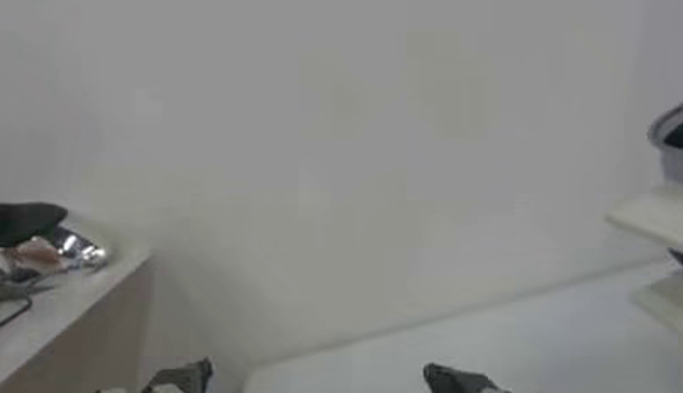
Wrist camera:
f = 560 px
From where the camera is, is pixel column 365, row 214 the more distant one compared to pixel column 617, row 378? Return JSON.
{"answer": true}

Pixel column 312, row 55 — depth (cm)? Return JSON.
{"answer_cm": 66.3}

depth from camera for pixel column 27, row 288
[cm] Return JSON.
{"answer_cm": 63.3}

